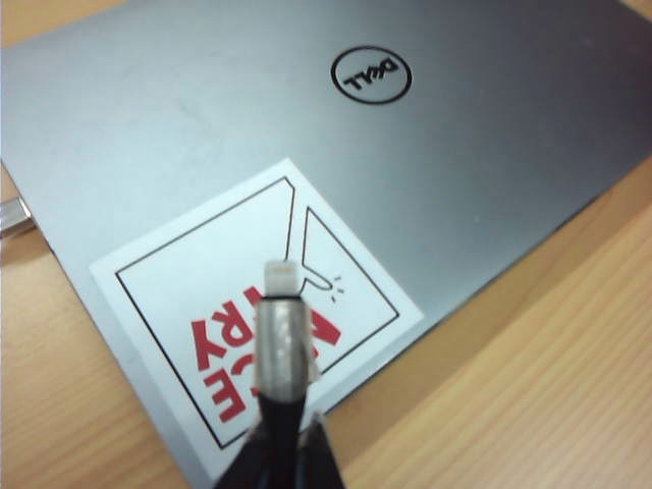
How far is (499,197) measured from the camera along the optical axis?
20.2 centimetres

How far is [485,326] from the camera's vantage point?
0.637 ft

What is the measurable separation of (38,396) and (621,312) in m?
0.24

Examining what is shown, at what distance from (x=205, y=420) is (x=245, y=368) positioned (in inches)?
0.80

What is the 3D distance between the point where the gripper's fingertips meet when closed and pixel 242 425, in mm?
64

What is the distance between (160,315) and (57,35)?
0.16m

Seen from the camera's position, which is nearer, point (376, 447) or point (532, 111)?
point (376, 447)

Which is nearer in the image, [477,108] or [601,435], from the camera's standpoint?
[601,435]

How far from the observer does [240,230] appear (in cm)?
18.5

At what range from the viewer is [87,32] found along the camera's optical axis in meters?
0.23

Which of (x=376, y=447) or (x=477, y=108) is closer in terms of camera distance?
(x=376, y=447)

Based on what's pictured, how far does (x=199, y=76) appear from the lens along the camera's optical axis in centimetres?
22.3

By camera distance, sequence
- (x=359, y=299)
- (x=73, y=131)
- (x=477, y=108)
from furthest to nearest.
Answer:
(x=477, y=108)
(x=73, y=131)
(x=359, y=299)

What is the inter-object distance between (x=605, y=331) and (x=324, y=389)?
12.4 cm

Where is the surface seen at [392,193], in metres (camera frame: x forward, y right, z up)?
(0.199, 0.025, 0.023)

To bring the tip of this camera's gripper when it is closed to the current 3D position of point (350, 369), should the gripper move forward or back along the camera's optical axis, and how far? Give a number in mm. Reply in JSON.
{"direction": "forward", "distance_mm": 68}

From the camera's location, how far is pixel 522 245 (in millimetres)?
192

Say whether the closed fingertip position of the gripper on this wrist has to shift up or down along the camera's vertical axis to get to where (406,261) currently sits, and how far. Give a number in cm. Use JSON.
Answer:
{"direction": "up", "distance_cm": 3.2}

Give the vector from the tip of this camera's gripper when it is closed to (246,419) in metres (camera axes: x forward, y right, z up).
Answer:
(0.058, -0.020, -0.019)

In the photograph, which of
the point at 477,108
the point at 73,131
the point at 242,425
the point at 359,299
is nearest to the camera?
the point at 242,425

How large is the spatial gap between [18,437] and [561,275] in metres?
0.23

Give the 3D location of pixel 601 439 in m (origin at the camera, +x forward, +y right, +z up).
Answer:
(0.176, 0.101, -0.073)

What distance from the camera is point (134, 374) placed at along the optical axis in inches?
6.19

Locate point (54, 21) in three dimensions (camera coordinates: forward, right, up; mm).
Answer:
(265, -160, 128)

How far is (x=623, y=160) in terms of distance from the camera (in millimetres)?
216

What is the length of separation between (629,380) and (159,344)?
18.3cm

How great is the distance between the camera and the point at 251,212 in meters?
0.19
